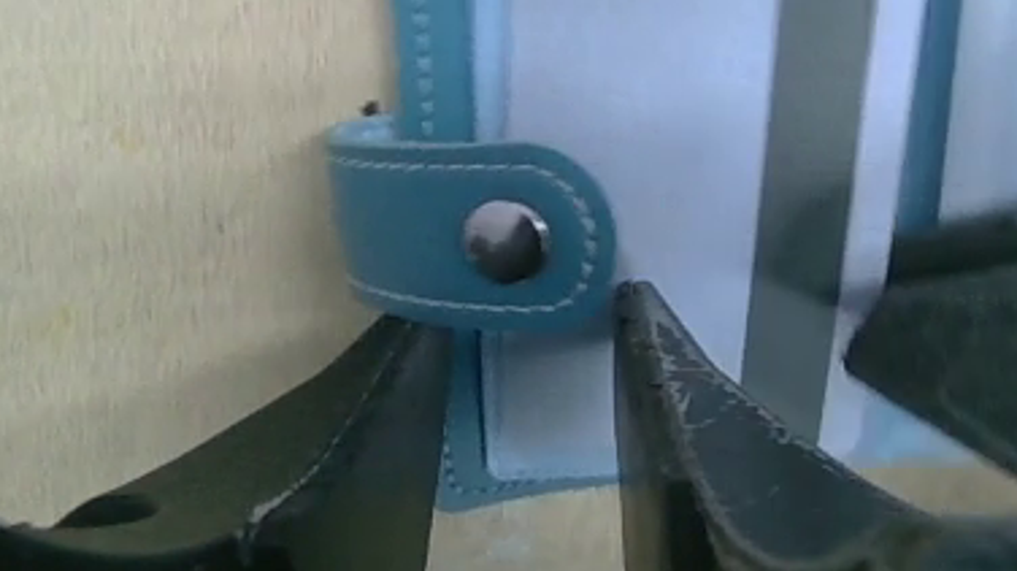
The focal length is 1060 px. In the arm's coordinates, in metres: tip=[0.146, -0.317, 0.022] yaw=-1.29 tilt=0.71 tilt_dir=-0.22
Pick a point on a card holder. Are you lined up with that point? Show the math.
Card holder: at (799, 28)
Spot straight below the gripper: (528, 308)
Gap right in the picture ~ 0.033 m
Gap up in the picture ~ 0.040 m
Picture right, in the arm's axes = (cos(yaw), sin(yaw)) = (cos(-1.29), sin(-1.29)) = (0.277, -0.961)
Picture up, in the arm's axes = (-sin(yaw), cos(yaw)) = (0.961, 0.277)
Move = gap right * picture right + gap up * picture up = 0.033 * (0.277, -0.961) + 0.040 * (0.961, 0.277) = (0.048, -0.021) m
Goal = tip + move = (0.146, -0.317) + (0.048, -0.021) = (0.194, -0.338) m
Length of the move = sqrt(0.048**2 + (-0.021)**2) = 0.052 m
Lined up (within 0.02 m)? 0.052 >= 0.02, so no
